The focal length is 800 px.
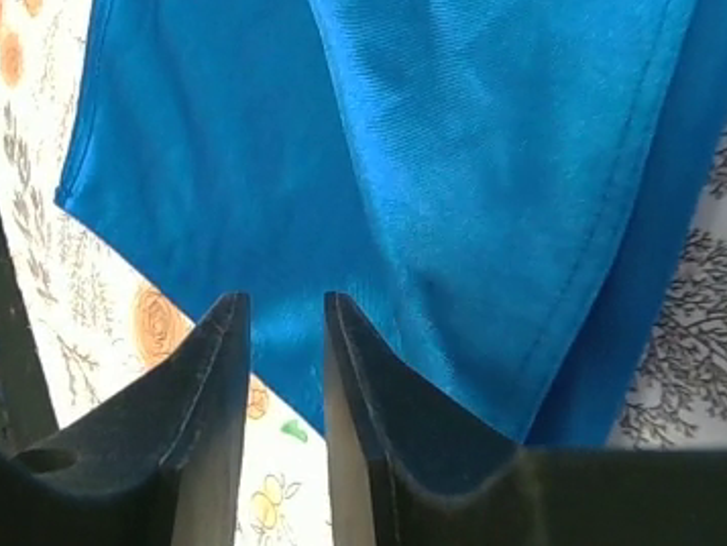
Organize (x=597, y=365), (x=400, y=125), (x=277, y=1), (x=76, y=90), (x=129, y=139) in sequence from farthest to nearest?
(x=76, y=90) > (x=129, y=139) > (x=277, y=1) > (x=400, y=125) > (x=597, y=365)

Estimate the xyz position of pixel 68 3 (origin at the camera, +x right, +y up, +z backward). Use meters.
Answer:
(-0.128, 0.117, -0.329)

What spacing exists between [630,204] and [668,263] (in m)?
0.01

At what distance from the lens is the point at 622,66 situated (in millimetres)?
159

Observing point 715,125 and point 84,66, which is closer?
point 715,125

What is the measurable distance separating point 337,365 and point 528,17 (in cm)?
9.5

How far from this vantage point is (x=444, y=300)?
0.19 meters

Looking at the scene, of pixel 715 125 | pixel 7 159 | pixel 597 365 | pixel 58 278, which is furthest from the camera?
pixel 7 159

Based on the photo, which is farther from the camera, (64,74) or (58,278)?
(58,278)

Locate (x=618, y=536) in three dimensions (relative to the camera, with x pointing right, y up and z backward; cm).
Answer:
(1.0, -1.0, -3.4)

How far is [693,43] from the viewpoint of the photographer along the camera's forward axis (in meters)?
0.15

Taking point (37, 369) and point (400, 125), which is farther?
point (37, 369)

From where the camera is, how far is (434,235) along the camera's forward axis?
0.612 feet

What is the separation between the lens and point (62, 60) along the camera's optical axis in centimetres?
33.7

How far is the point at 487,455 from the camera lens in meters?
0.08

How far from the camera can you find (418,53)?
188 millimetres

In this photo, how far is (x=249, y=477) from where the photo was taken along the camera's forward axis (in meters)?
0.27

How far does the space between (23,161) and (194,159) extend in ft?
0.51

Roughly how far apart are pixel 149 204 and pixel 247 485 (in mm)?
106

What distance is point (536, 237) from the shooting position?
0.571ft

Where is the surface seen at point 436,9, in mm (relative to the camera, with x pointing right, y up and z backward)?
(17, 62, -185)

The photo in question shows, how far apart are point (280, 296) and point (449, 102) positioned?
88 millimetres

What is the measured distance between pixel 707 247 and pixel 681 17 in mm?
44
